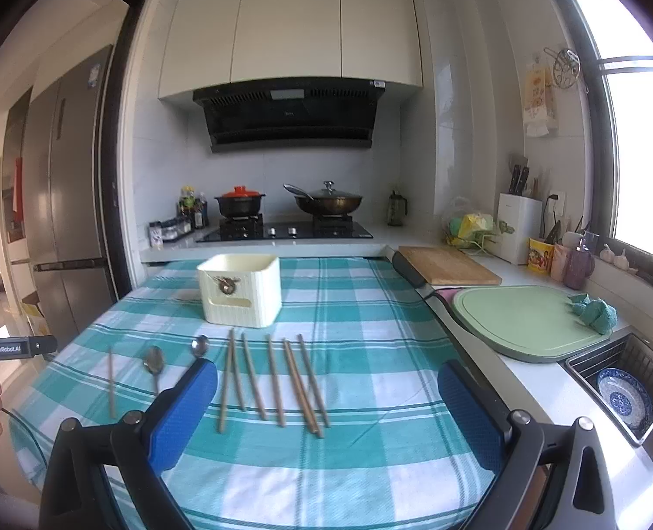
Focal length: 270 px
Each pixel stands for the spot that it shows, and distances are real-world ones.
point (552, 241)–point (169, 367) distance: 113.3 centimetres
depth to point (449, 336): 49.5 centimetres
measured depth of point (188, 213): 132.4 centimetres
